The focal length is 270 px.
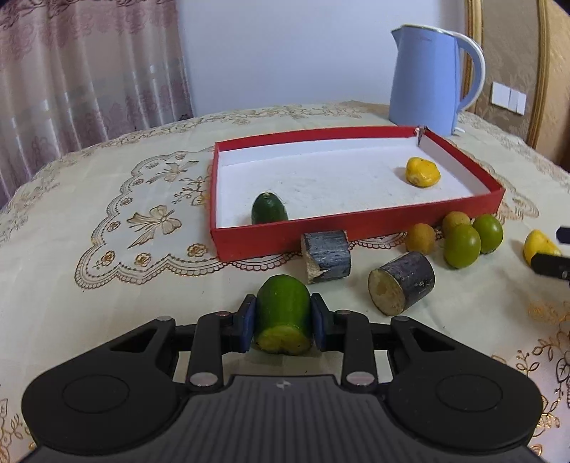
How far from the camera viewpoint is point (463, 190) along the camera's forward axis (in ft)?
0.91

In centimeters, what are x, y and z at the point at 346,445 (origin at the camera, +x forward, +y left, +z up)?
(4.0, -1.3, -4.2)

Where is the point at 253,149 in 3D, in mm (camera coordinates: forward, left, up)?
(334, 39, 114)

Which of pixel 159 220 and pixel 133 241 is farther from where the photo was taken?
pixel 159 220

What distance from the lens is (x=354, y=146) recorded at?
1.171 feet

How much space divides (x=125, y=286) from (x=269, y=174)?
201 millimetres

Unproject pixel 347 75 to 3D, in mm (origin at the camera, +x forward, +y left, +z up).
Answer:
(1039, -296, 740)

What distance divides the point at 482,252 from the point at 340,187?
0.538 feet

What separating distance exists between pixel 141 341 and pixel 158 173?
0.32 metres

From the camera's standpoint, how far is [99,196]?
310mm

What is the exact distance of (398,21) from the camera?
0.82 m

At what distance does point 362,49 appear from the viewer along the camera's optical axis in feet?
3.12

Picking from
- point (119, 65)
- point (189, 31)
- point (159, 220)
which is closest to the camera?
point (159, 220)

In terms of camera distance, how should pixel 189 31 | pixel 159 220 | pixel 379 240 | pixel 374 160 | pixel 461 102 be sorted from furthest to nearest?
1. pixel 189 31
2. pixel 461 102
3. pixel 374 160
4. pixel 159 220
5. pixel 379 240

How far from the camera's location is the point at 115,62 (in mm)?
701

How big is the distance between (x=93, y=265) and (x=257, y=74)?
1159mm

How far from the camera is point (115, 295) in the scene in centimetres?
18.0

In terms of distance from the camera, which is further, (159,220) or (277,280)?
(159,220)

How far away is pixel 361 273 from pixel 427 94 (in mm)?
432

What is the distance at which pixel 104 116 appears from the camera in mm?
740

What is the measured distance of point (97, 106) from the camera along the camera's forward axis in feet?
2.28

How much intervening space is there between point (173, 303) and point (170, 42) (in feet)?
4.33

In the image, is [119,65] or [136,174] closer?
[136,174]
